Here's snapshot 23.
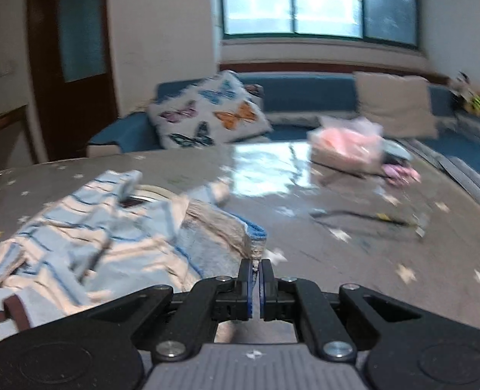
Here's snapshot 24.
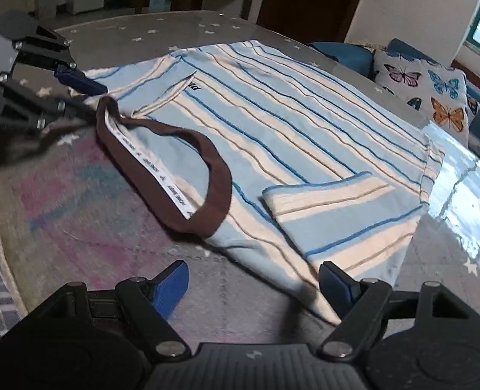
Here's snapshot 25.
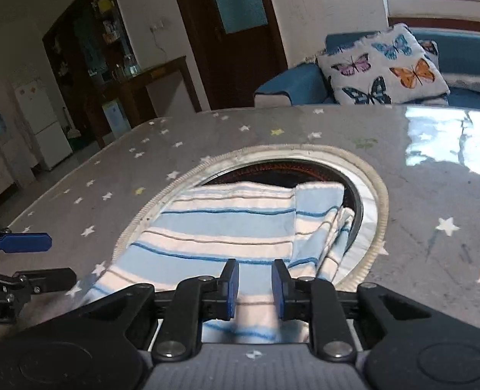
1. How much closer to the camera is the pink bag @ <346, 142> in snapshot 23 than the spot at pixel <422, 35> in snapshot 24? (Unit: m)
0.96
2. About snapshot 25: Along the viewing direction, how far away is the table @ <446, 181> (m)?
0.26
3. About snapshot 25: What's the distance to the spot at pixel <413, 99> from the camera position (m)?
1.16
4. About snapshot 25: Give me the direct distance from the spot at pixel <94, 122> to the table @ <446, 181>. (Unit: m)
2.91
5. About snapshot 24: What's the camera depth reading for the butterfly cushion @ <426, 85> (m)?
1.22
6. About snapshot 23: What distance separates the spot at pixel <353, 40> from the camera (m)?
2.26
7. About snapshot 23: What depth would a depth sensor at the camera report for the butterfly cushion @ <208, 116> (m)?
1.55
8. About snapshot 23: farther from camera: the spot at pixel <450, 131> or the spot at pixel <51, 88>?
spot at pixel <51, 88>
